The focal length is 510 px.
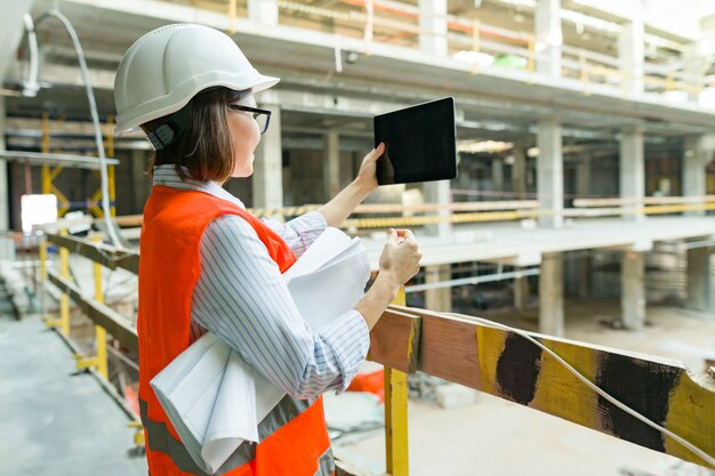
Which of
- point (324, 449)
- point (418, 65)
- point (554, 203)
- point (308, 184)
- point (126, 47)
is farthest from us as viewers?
point (308, 184)

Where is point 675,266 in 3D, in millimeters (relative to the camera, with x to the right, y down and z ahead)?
(13669, 1227, 22109)

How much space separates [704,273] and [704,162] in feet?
15.6

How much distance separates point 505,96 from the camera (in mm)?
12875

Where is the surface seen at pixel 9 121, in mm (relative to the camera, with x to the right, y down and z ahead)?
(-6712, -2248, 9930)

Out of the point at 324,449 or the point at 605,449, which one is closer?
the point at 324,449

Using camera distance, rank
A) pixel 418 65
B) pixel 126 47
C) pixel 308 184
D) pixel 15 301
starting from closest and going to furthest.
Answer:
1. pixel 15 301
2. pixel 126 47
3. pixel 418 65
4. pixel 308 184

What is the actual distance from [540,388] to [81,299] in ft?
12.2

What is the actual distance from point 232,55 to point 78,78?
824cm

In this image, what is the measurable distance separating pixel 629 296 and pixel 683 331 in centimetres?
193

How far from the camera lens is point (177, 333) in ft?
3.68

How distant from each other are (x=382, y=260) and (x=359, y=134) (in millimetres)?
15902

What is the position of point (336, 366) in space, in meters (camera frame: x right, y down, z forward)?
(-0.05, 0.28, 1.10)

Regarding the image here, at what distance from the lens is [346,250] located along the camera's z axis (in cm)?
121

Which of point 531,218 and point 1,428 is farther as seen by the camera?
point 531,218

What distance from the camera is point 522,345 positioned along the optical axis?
1.15m

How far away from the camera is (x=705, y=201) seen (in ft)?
65.8

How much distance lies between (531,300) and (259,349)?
2129cm

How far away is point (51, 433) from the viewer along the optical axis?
3.12m

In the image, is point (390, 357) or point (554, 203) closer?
point (390, 357)

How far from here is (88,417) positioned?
11.0 ft

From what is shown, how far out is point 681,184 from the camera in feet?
82.4

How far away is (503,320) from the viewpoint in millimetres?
17547
